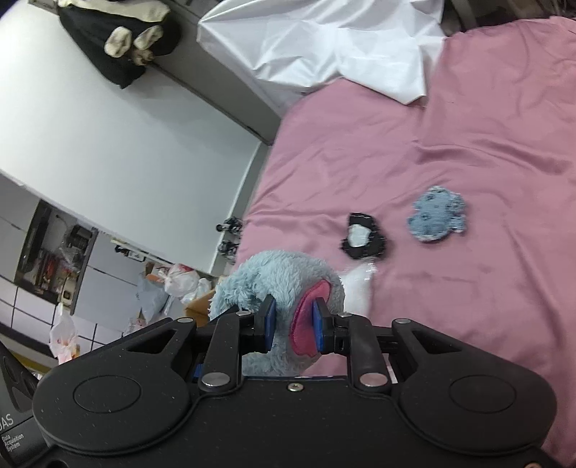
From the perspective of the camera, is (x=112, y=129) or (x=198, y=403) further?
(x=112, y=129)

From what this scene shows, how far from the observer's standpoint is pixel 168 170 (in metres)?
1.280

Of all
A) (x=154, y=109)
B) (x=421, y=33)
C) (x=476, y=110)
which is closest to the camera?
(x=476, y=110)

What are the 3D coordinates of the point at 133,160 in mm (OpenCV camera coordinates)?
(-816, -389, 1146)

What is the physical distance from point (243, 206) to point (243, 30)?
1.095 metres

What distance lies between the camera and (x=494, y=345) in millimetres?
163

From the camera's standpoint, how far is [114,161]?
1078 mm

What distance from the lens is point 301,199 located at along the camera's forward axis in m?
0.444

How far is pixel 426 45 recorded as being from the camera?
1.042 ft

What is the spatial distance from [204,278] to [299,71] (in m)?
1.191

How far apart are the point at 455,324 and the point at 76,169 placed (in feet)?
4.761

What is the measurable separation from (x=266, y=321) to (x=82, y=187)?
135.1cm

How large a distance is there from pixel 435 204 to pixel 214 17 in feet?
2.349

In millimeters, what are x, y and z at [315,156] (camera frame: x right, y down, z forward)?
(35, -144, 463)

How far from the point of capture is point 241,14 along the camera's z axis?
0.529 meters

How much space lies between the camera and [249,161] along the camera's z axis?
1.622 m

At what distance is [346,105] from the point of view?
17.69 inches

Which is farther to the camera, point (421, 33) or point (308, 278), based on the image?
point (421, 33)

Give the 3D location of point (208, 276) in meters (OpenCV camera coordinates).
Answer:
(-0.491, 0.224, 1.472)

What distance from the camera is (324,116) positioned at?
48.8 cm

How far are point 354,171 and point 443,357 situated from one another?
0.345 meters

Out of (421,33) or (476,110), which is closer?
(476,110)

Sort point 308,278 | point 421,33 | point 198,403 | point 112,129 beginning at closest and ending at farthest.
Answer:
1. point 198,403
2. point 308,278
3. point 421,33
4. point 112,129
